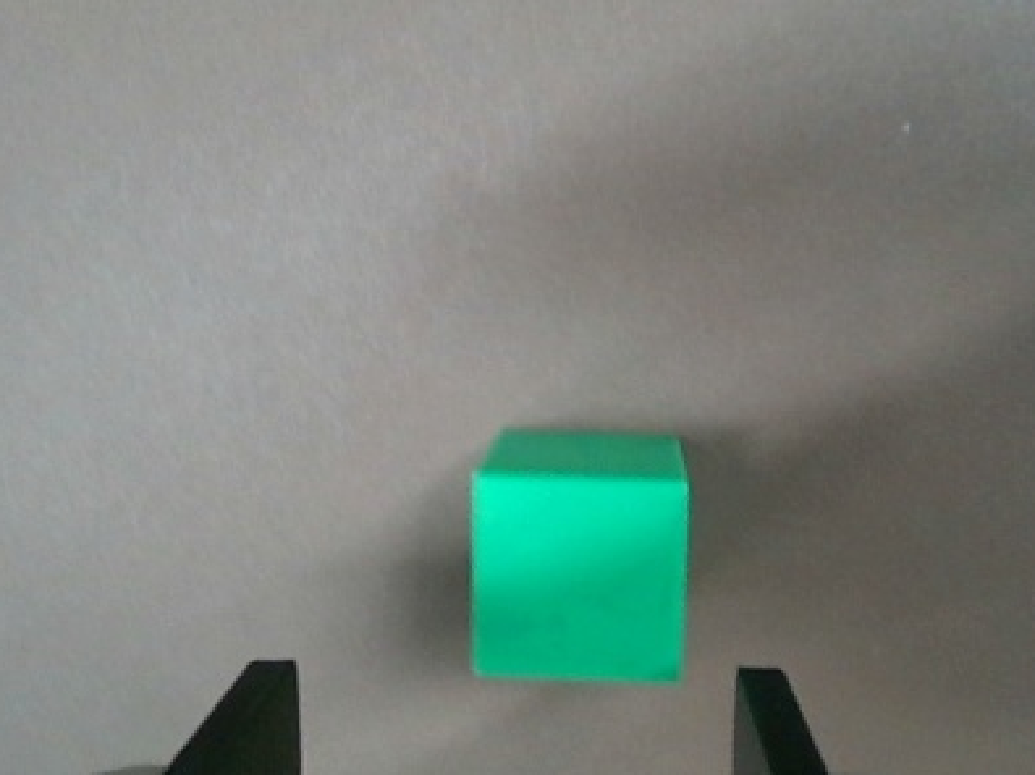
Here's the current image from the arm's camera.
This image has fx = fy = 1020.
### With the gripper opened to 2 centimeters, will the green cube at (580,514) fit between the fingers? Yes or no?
No.

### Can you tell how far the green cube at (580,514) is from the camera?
About 0.167 meters.

